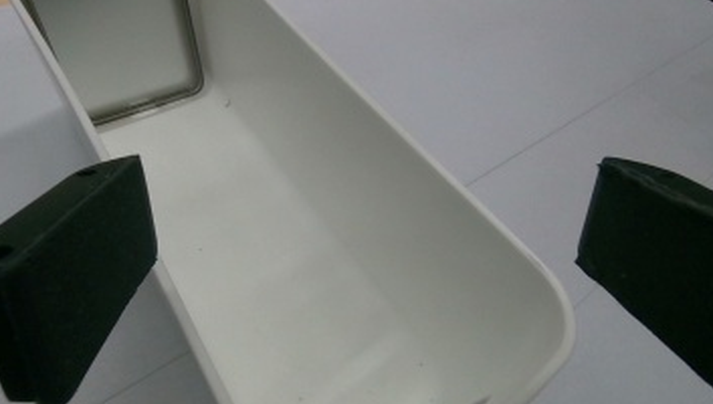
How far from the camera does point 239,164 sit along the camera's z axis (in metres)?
0.254

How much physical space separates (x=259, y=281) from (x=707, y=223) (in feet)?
0.591

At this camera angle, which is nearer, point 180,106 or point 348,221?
point 348,221

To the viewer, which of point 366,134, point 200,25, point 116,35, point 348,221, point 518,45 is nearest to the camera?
point 366,134

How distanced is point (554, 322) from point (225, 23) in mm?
215

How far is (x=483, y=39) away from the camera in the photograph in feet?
1.272

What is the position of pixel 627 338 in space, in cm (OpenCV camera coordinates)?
(14.3, 7.2, 23.5)

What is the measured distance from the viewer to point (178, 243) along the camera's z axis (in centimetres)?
21.7

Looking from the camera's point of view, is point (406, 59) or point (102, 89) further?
point (406, 59)

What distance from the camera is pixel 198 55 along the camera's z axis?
0.898 feet

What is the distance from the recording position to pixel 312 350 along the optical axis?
0.198 meters

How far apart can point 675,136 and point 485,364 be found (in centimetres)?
29.5

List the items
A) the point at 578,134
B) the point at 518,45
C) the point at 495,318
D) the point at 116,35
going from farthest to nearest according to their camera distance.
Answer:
the point at 518,45 > the point at 578,134 > the point at 116,35 > the point at 495,318

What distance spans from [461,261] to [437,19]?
29.9 cm

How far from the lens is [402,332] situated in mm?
208

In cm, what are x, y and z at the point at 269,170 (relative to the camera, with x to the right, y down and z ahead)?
(-5.1, -1.8, 25.4)

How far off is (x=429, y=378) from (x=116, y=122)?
0.226m

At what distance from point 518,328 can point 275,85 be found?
0.515 feet

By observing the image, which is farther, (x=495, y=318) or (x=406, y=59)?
(x=406, y=59)

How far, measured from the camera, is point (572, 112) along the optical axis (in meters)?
0.347

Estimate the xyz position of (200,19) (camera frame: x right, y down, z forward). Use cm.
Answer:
(-9.4, -11.0, 26.1)

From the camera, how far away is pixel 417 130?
30.3 centimetres

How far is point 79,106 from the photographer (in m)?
0.139
